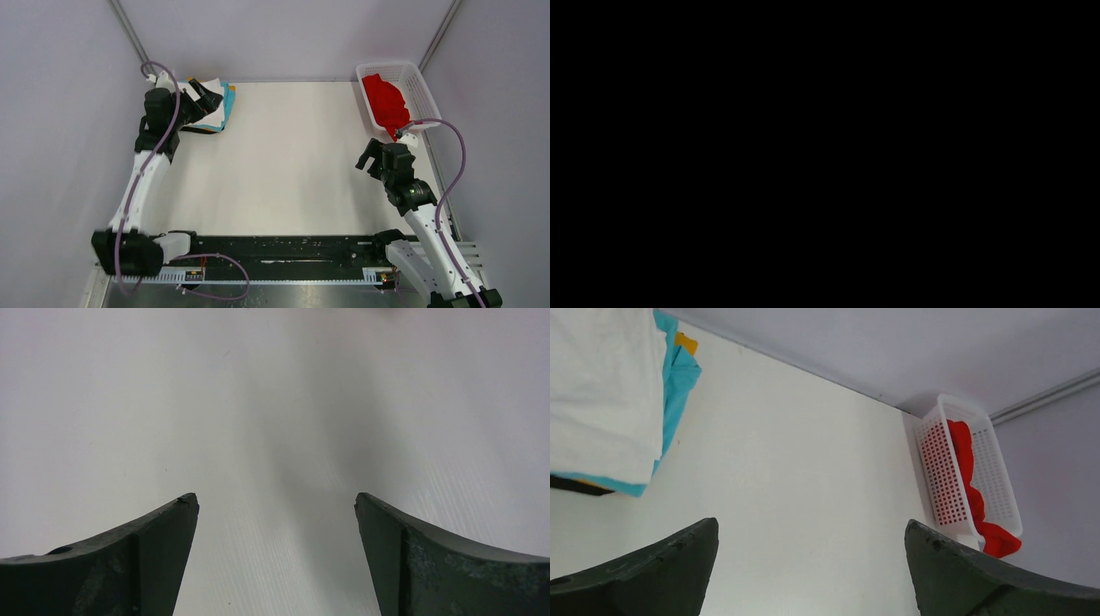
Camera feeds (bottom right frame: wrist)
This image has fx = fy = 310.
Operator: Can you tell me the distance from the gripper's fingers to the white shirt at (x=579, y=388)? A rough figure will do. Tell me briefly.
Robot: About 0.28 metres straight-line.
